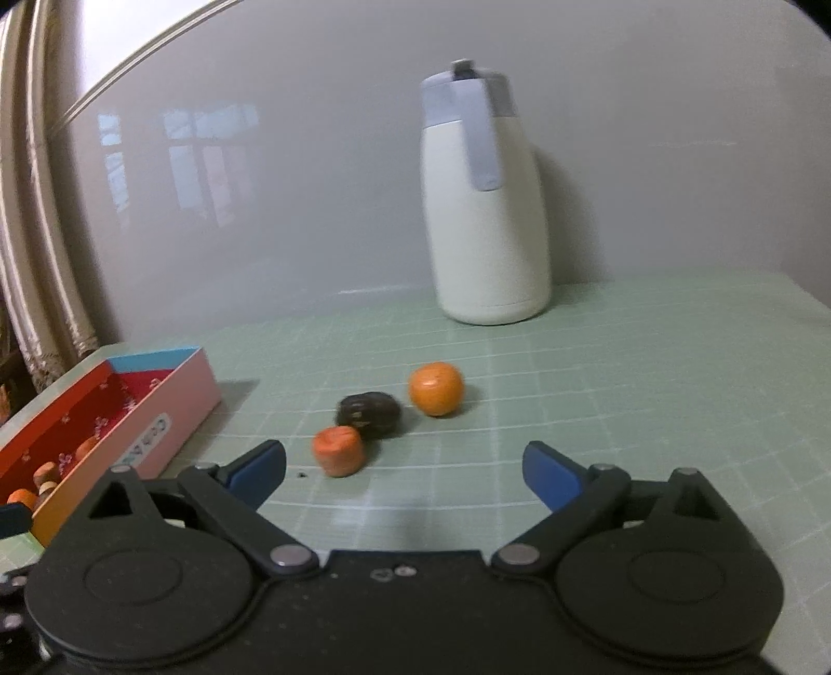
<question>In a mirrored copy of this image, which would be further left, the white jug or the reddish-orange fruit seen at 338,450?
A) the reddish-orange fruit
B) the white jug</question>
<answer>B</answer>
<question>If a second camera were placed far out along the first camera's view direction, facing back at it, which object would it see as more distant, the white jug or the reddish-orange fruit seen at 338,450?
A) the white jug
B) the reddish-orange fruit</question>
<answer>B</answer>
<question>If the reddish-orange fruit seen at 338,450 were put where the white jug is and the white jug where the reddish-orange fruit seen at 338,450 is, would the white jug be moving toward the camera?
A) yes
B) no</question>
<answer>A</answer>
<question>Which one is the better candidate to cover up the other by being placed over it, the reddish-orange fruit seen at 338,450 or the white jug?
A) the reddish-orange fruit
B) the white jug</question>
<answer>B</answer>
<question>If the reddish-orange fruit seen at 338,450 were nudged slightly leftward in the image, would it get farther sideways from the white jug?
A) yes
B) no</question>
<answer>A</answer>
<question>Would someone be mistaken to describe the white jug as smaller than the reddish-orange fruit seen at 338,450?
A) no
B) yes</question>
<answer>B</answer>
